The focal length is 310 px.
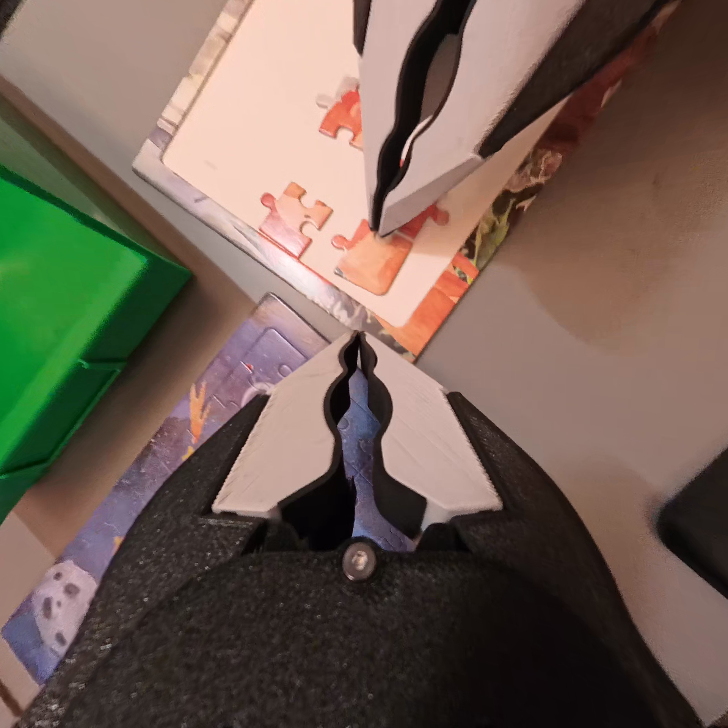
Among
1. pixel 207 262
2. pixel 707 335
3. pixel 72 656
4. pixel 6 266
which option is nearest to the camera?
pixel 72 656

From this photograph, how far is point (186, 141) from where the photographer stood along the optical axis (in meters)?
0.19

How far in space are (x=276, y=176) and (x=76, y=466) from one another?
228 mm

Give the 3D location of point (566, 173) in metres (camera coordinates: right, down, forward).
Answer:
(0.101, -0.095, 0.152)

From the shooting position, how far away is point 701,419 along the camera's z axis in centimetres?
14.2

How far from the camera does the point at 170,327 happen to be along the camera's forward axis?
0.628ft

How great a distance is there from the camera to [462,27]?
0.289 ft

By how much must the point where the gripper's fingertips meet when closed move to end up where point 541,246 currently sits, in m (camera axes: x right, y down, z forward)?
(0.089, -0.045, 0.002)

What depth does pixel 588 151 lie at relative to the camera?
0.493ft

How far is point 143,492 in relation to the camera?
190 millimetres

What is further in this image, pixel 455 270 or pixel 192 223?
pixel 192 223

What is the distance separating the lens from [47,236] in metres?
0.21

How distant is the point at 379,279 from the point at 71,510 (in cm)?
25.1

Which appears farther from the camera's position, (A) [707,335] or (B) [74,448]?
(B) [74,448]

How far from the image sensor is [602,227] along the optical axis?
14.9 centimetres

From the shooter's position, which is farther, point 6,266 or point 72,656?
point 6,266

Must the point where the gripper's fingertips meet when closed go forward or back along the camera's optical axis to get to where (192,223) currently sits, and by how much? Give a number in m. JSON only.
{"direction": "forward", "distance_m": 0.036}

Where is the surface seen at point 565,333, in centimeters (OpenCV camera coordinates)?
(10.0, -1.5, 15.2)

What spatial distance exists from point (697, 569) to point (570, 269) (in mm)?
145

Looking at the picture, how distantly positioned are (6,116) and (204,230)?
5.37 inches

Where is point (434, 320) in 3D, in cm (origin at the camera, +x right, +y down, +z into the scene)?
(3.8, -2.3, 16.3)

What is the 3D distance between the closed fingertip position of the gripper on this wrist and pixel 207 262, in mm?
113

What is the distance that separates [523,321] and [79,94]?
317mm

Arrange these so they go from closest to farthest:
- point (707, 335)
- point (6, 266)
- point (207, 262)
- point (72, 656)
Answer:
1. point (72, 656)
2. point (707, 335)
3. point (207, 262)
4. point (6, 266)

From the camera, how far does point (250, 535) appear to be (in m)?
0.06

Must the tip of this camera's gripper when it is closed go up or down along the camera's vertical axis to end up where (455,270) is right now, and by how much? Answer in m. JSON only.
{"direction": "up", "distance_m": 0.035}

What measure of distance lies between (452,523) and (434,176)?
0.12 meters
